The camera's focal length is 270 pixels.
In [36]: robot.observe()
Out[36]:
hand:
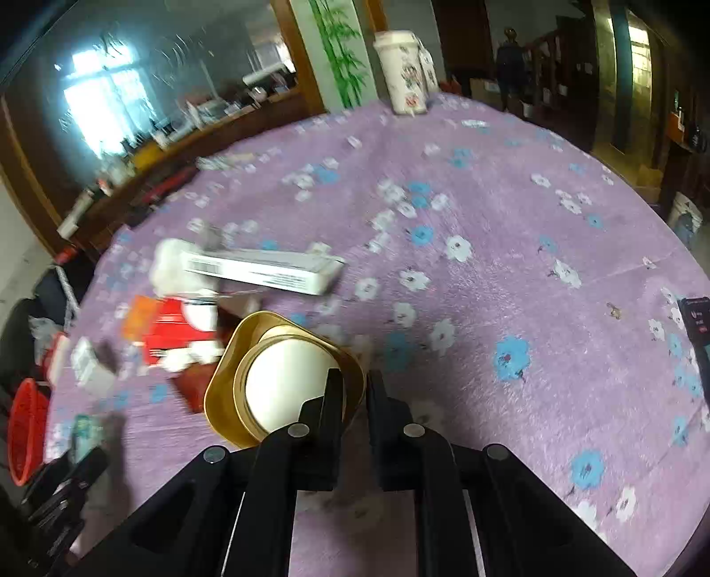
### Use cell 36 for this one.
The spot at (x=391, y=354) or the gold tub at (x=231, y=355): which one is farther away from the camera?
spot at (x=391, y=354)

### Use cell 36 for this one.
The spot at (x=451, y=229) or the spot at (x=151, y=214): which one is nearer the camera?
spot at (x=451, y=229)

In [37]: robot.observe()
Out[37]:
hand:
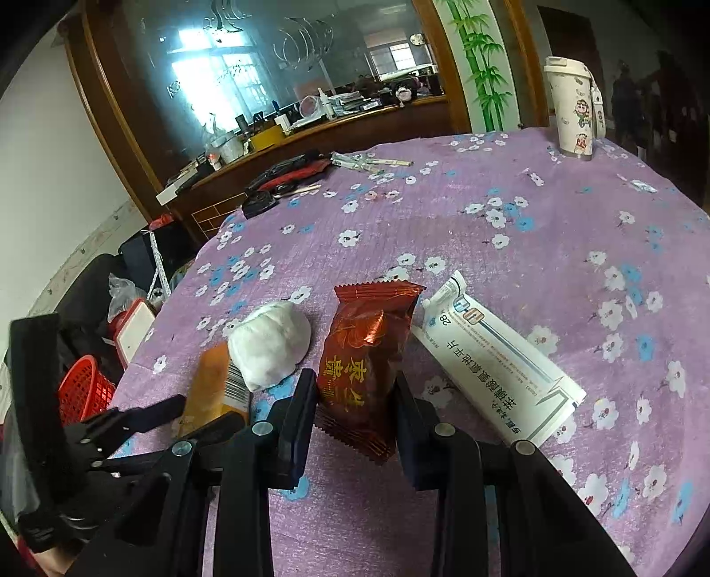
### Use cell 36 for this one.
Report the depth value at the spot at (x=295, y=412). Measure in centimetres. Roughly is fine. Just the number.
11

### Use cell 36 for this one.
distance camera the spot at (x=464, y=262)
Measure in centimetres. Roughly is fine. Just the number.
18

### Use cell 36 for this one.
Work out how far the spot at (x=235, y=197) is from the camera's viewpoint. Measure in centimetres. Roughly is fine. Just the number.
35

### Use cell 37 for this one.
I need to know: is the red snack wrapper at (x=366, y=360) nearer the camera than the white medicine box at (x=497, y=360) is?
yes

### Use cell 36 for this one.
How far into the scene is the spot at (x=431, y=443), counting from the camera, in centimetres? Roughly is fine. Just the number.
7

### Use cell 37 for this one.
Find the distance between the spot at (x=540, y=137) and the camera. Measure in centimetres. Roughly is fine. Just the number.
37

